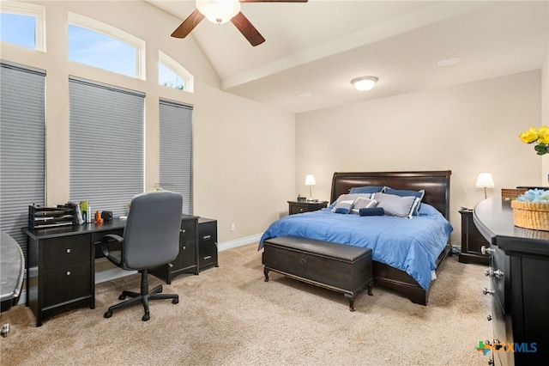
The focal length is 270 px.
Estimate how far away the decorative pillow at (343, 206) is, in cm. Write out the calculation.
Edge pixels: (333, 208), (352, 208)
Real size: about 29.0 cm
Size in pixels = 352 - 333 = 19 px
Distance = focal length * real size / size in pixels = 270 * 29.0 / 19 = 412.1 cm
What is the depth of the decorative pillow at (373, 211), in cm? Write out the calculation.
Edge pixels: (358, 212), (384, 211)
Real size: about 36.5 cm
Size in pixels = sqrt((384 - 358)^2 + (212 - 211)^2) = 26 px
Distance = focal length * real size / size in pixels = 270 * 36.5 / 26 = 379.0 cm
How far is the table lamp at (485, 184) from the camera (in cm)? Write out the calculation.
Edge pixels: (485, 172), (485, 199)
Real size: about 37.2 cm
Size in pixels = 199 - 172 = 27 px
Distance = focal length * real size / size in pixels = 270 * 37.2 / 27 = 372.0 cm
